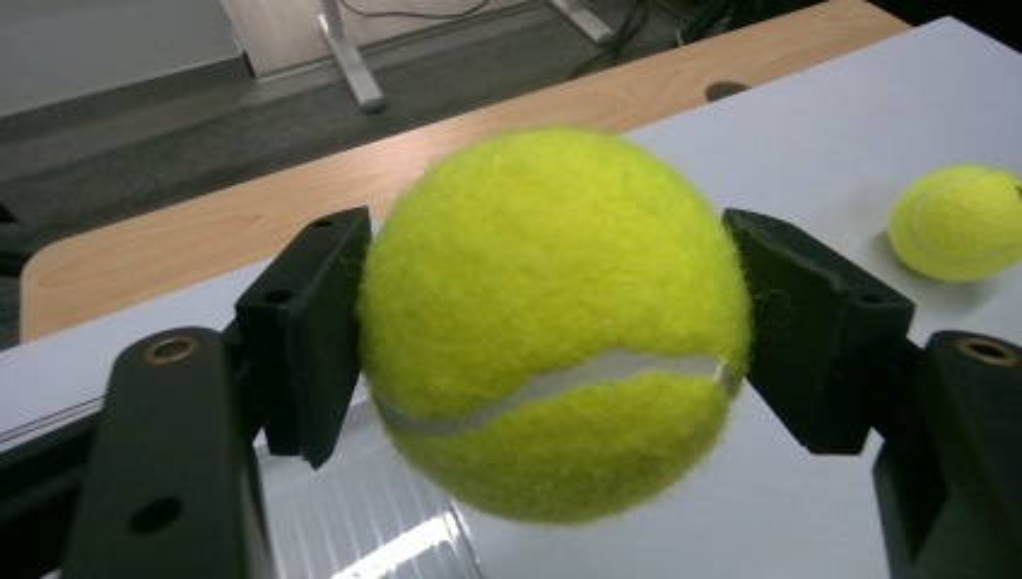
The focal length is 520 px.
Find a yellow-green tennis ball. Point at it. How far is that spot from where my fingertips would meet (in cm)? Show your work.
Where the fingertips would meet: pixel (533, 266), depth ≈ 10.8 cm
Yellow-green tennis ball: pixel (955, 215), depth ≈ 28.2 cm
Ahead = object depth - fingertip depth = 28.2 - 10.8 = 17.4 cm
Right of the fingertips ≈ 23.8 cm
Down from the fingertips ≈ -3.6 cm
Distance = sqrt(ahead^2 + right^2 + down^2) = sqrt(17.4^2 + 23.8^2 + (-3.6)^2) = 29.7 cm
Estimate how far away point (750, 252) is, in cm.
9.8
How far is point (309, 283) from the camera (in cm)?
8.1
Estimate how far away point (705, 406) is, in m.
0.08
